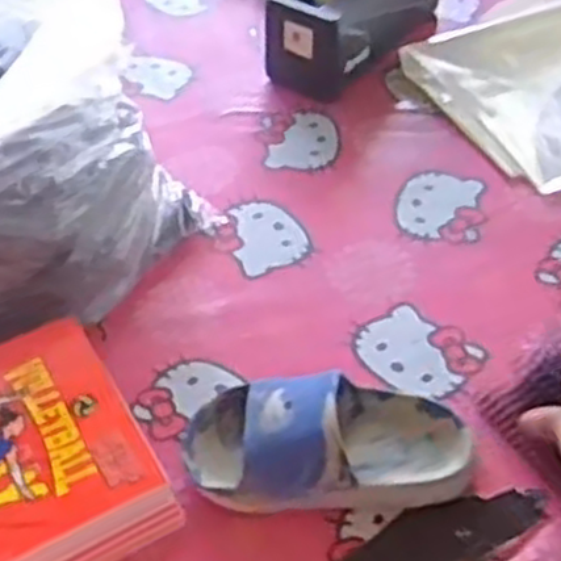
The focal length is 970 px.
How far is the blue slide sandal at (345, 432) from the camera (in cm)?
59.5
